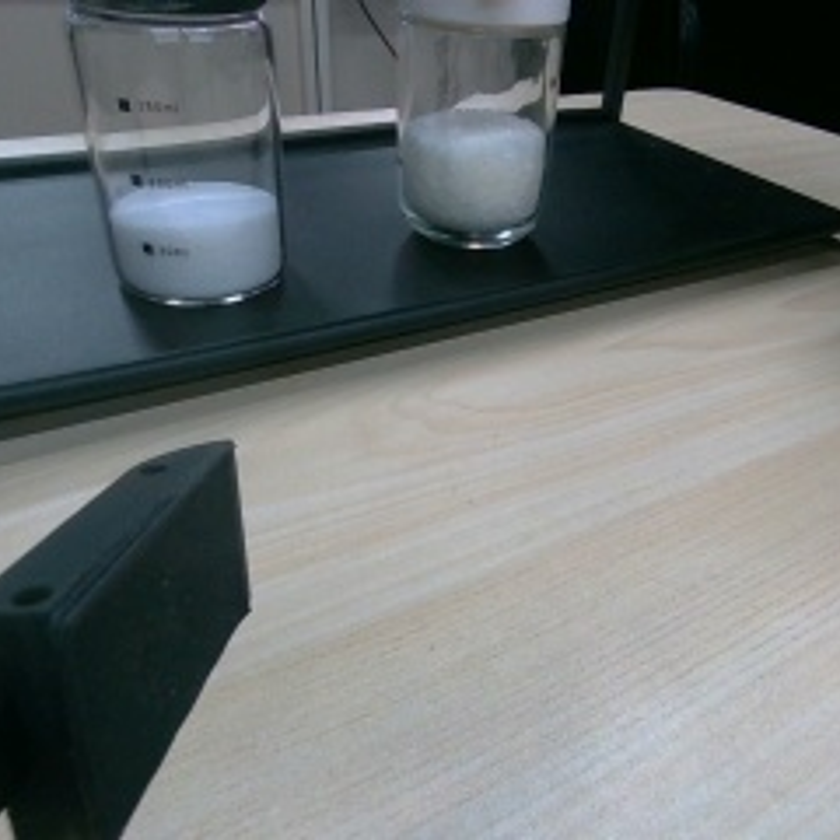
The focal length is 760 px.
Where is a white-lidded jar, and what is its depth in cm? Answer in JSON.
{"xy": [477, 43], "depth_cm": 24.9}
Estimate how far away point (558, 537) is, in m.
0.184
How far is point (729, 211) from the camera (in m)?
0.357
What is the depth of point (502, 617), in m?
0.163
